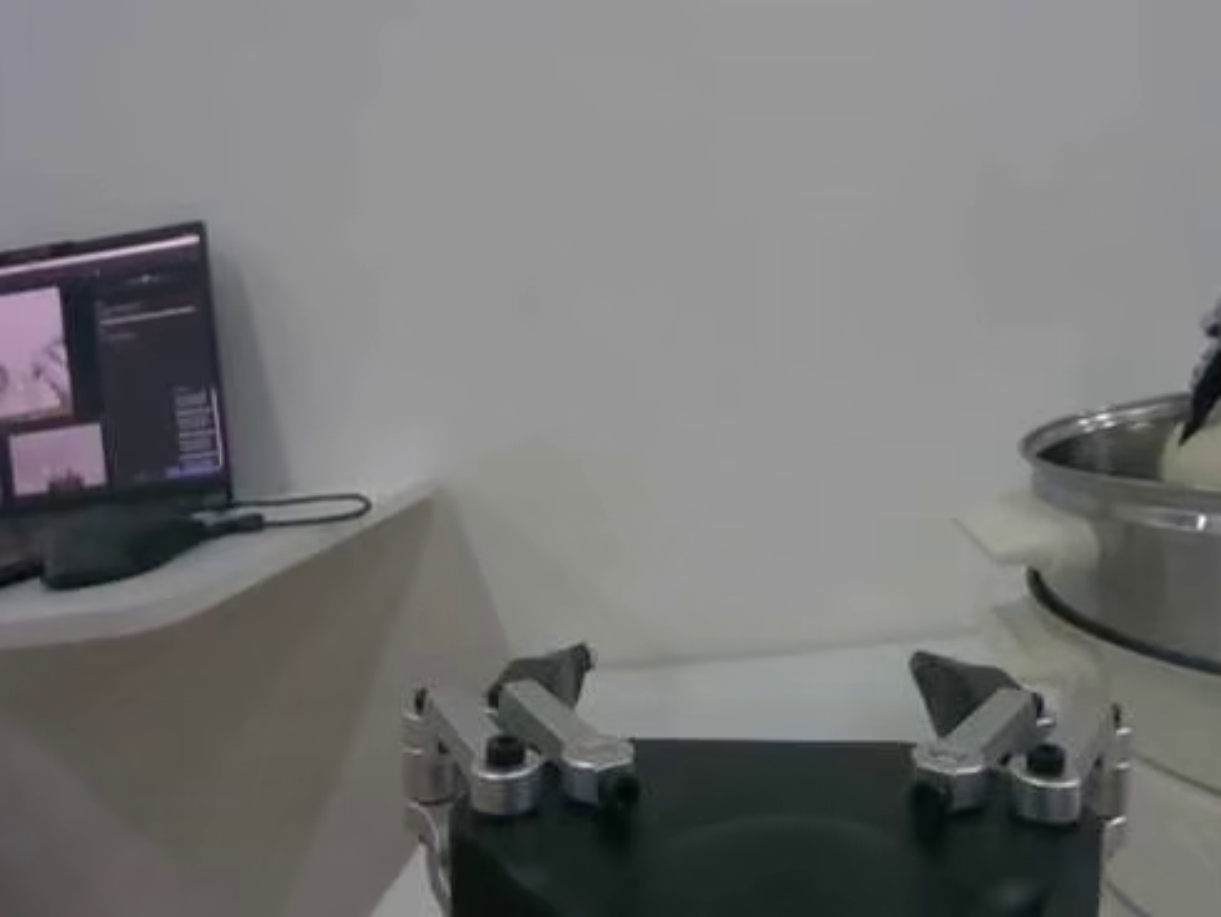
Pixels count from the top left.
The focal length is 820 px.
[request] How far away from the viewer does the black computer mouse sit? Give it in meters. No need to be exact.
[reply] 0.51 meters
